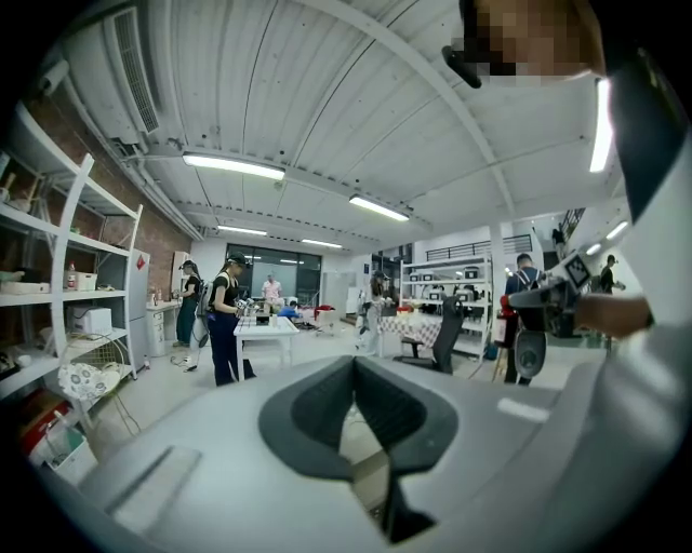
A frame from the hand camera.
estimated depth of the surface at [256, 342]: 61.6 in
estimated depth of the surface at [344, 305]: 205.2 in
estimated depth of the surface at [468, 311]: 123.2 in
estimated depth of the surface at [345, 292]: 204.4 in
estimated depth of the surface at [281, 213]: 138.0 in
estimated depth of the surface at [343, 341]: 139.8 in
